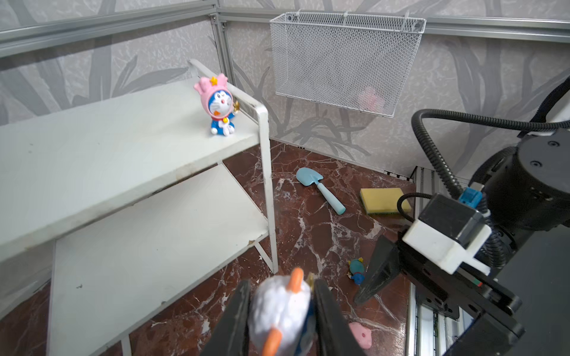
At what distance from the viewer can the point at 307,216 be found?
1.772 feet

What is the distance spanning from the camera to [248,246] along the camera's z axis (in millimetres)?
314

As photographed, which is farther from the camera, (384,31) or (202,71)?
(384,31)

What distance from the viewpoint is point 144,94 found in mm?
282

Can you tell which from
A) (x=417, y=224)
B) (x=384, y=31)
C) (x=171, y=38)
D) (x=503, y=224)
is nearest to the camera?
(x=417, y=224)

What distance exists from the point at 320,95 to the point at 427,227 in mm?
476

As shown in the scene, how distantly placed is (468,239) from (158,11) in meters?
0.698

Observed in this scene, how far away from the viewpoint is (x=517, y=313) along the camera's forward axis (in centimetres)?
15.7

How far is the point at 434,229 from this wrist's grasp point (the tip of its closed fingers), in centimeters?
12.3

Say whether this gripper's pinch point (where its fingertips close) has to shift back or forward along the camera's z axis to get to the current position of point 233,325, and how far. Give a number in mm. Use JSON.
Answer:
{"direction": "back", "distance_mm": 28}

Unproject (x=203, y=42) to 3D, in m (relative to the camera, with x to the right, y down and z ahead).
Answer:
(-0.267, -0.416, 0.662)

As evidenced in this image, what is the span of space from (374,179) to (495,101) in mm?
324

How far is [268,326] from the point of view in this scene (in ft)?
0.239

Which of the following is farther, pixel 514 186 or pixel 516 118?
pixel 516 118

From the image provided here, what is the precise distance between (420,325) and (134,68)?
837mm

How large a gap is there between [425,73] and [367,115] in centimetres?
17.4

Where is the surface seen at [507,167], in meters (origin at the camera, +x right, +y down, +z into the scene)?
(0.200, -0.008, 0.178)

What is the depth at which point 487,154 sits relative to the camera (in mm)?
553

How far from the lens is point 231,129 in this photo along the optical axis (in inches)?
8.03

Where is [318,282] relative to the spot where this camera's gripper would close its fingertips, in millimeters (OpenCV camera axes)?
(16, -7, -6)

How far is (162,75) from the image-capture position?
58.3 cm

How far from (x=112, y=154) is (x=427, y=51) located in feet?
2.130

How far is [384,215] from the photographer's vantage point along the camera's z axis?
537mm

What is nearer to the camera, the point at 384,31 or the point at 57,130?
the point at 57,130

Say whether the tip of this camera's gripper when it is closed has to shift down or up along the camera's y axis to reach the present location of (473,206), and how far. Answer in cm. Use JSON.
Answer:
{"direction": "up", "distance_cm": 3.1}

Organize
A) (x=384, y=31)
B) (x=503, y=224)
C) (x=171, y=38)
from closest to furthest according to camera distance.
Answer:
(x=503, y=224)
(x=384, y=31)
(x=171, y=38)

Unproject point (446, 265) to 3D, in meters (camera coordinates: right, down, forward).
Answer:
(0.109, 0.055, 0.134)
